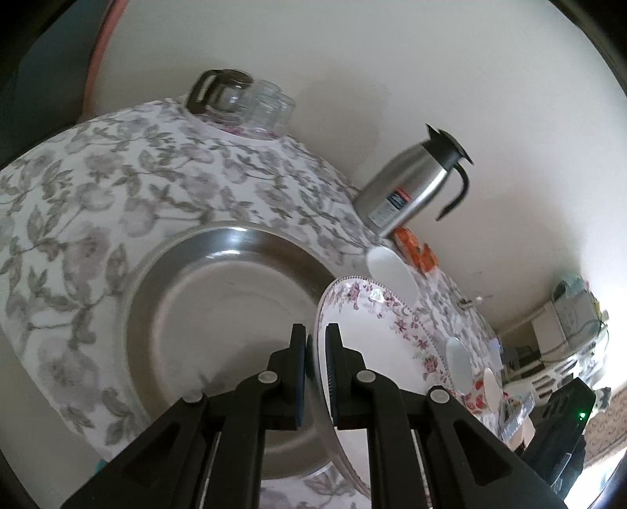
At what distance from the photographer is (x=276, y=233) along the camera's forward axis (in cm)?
24.7

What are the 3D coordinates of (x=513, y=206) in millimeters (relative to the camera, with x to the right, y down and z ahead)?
(593, -187, 508)

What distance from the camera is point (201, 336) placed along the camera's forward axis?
0.614 ft

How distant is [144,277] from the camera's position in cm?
15.2

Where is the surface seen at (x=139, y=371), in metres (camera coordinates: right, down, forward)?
(-0.121, 0.071, 0.124)

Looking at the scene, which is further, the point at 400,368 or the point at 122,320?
the point at 400,368

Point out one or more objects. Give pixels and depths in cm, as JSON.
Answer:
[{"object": "large steel plate", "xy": [220, 297], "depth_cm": 21.1}]

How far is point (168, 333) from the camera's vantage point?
0.17m

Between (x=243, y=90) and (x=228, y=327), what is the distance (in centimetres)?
47.7

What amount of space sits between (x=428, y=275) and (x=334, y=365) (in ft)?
1.74

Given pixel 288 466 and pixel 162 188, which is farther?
pixel 162 188

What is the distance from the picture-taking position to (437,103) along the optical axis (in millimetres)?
435

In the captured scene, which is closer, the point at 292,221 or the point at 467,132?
the point at 292,221

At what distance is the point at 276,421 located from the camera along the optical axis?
0.06 m

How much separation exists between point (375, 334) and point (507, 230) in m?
0.68

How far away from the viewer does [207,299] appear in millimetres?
203

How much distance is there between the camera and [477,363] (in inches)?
20.07

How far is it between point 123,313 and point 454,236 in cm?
76.7
